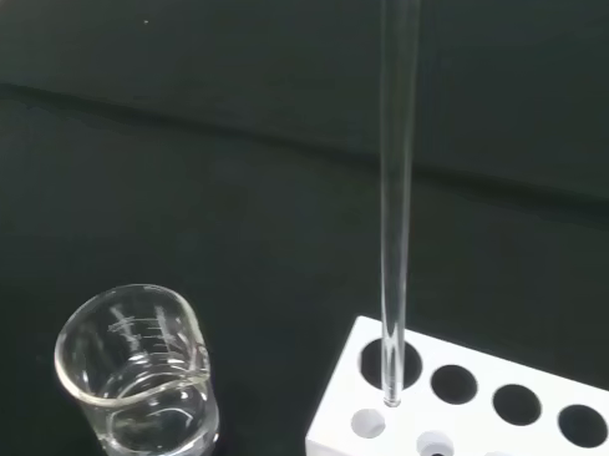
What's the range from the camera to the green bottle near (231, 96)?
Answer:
I don't see any green bottle in this image.
Give the pixel coordinates of a rack.
Answer:
(493, 436)
Need depth of the point at (199, 192) from the camera.
Answer:
About 0.574 meters.
